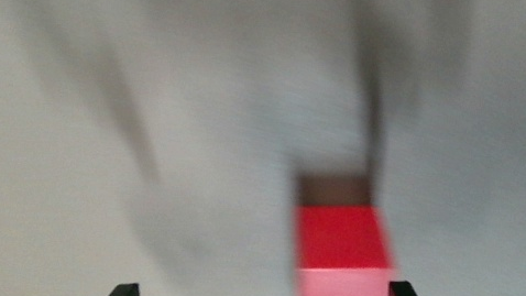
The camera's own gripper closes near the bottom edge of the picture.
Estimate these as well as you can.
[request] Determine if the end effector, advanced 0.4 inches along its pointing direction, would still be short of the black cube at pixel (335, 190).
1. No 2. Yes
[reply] 2. Yes
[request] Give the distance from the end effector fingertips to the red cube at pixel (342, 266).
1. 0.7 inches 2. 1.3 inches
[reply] 2. 1.3 inches
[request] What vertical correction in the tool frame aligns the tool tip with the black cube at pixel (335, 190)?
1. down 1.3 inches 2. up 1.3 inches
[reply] 2. up 1.3 inches
